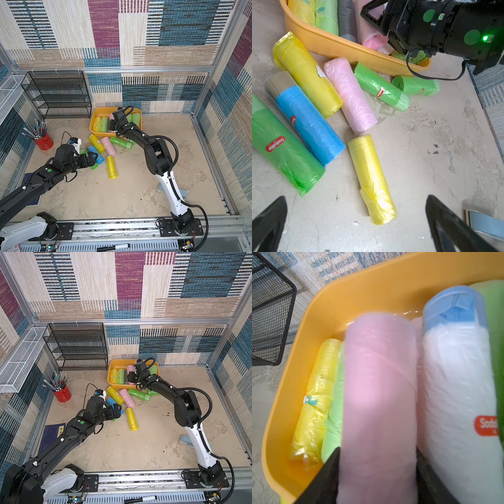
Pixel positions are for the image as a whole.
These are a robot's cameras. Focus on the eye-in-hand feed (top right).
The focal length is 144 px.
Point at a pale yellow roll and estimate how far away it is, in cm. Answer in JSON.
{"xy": [372, 180], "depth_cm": 23.1}
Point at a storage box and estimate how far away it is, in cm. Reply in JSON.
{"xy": [336, 47], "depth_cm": 26.2}
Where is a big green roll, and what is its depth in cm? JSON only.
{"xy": [274, 142], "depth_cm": 18.5}
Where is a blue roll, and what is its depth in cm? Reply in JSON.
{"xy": [309, 126], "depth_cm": 21.1}
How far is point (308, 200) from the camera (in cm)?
21.5
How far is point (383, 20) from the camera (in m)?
0.204
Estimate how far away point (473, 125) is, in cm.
50.0
